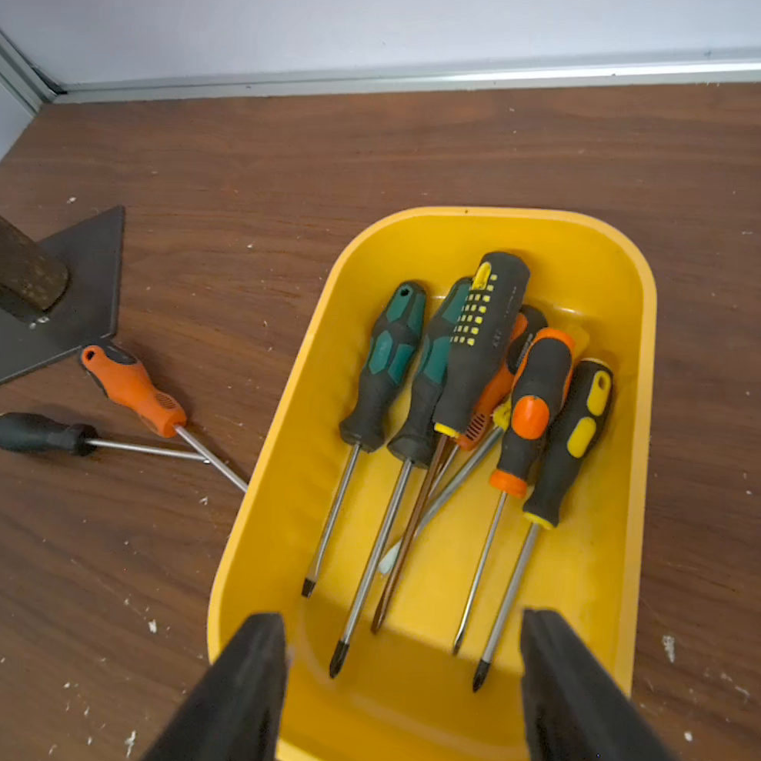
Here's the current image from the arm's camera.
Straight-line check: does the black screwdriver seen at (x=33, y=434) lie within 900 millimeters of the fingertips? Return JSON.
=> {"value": true}
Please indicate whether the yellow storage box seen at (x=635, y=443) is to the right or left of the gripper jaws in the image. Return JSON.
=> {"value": "right"}
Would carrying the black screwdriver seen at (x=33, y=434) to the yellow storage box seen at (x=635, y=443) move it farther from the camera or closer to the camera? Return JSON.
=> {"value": "closer"}
